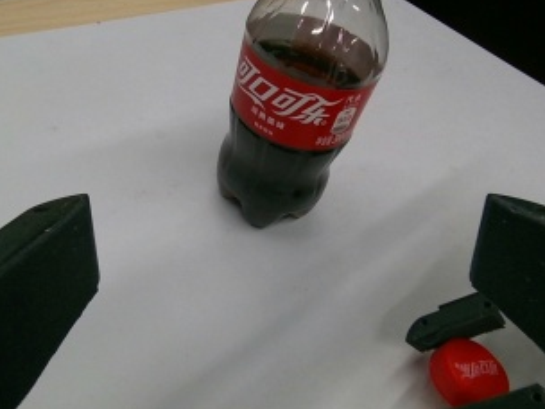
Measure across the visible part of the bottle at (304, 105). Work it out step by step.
True size ≈ 5.5 cm
Edge pixels: (233, 91), (356, 116)
Apparent size = sqrt((356 - 233)^2 + (116 - 91)^2) = 126 px
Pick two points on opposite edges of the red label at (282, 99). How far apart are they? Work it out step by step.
True size ≈ 5.5 cm
Edge pixels: (235, 83), (354, 124)
Apparent size = sqrt((354 - 235)^2 + (124 - 83)^2) = 126 px
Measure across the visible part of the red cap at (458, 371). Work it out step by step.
True size ≈ 2.8 cm
Edge pixels: (433, 380), (496, 360)
Apparent size = sqrt((496 - 433)^2 + (380 - 360)^2) = 66 px
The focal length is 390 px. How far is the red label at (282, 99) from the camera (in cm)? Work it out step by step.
Distance from the camera = focal length * true size / apparent size = 390 * 5.5 / 126 = 17.0 cm
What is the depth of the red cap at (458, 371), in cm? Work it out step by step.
Distance from the camera = focal length * true size / apparent size = 390 * 2.8 / 66 = 16.5 cm
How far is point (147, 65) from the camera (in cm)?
29.6
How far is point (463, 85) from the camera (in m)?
0.399
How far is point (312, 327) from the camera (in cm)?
19.2
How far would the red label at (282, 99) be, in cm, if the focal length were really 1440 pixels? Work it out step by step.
Distance from the camera = focal length * true size / apparent size = 1440 * 5.5 / 126 = 62.9 cm
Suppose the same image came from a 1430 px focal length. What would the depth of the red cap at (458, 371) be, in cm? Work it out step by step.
Distance from the camera = focal length * true size / apparent size = 1430 * 2.8 / 66 = 60.7 cm
